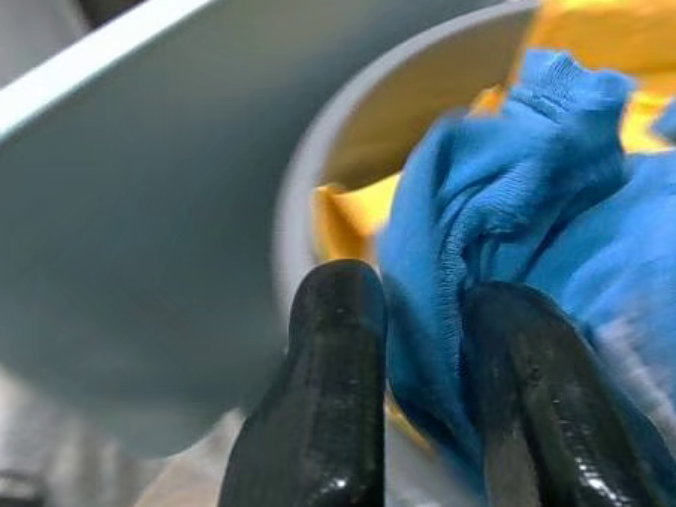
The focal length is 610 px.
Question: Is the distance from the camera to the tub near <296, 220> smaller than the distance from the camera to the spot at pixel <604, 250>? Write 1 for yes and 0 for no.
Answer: 0

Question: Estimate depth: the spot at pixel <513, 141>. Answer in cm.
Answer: roughly 12.3 cm

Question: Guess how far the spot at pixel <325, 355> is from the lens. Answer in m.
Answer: roughly 0.070 m

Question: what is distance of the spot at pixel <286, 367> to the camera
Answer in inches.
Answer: roughly 2.8 in

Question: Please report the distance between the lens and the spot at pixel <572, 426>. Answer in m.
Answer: roughly 0.061 m

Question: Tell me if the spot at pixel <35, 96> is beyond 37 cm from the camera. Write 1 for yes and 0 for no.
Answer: 0

